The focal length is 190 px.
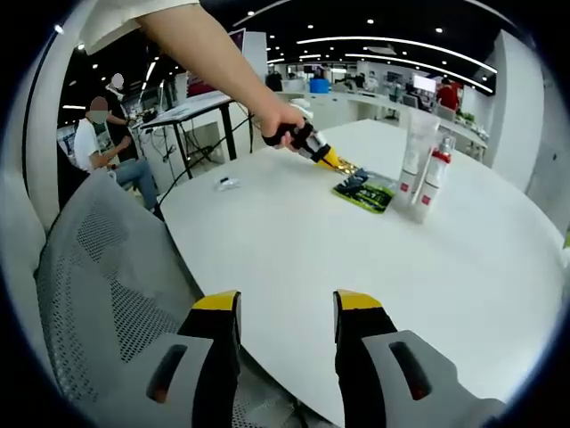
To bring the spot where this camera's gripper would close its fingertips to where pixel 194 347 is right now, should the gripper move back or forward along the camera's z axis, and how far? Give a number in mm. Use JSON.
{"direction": "back", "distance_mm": 78}

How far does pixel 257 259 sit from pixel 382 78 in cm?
617.3

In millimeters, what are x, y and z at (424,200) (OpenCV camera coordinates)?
(231, -17, 255)

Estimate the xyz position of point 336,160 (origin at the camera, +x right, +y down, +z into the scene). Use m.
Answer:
(0.118, -0.120, 0.427)

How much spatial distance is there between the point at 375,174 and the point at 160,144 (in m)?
1.683

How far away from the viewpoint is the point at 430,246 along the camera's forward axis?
0.791 feet

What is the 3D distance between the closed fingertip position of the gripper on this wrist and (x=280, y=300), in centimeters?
9.2

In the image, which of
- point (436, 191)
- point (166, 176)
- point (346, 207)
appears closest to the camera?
point (436, 191)

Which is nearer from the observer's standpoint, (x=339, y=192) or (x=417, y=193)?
(x=417, y=193)

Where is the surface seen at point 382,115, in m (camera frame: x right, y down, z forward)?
(2.540, -2.521, 4.078)

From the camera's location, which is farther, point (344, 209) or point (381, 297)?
point (344, 209)

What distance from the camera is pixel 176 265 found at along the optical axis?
9.94 inches

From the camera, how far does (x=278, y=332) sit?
171 millimetres

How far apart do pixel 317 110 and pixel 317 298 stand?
296.7 cm

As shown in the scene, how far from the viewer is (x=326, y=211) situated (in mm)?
324

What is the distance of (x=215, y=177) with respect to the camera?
0.443 metres

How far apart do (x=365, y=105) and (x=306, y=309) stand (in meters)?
3.322

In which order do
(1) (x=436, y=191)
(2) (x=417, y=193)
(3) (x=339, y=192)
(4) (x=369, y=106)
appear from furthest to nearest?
(4) (x=369, y=106) > (3) (x=339, y=192) > (2) (x=417, y=193) > (1) (x=436, y=191)

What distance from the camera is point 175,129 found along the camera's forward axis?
1.196 m

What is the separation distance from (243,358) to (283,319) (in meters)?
0.064

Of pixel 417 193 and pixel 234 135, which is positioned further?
pixel 234 135

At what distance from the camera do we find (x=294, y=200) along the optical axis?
0.353m

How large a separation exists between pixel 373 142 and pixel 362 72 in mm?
5613

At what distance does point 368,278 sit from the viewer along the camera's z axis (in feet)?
0.708

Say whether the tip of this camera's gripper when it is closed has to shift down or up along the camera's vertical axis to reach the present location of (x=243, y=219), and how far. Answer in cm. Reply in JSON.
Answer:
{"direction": "up", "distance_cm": 4.0}

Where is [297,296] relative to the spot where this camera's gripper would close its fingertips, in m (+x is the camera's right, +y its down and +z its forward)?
(0.001, 0.046, 0.078)

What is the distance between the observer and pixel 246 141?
6.715 ft
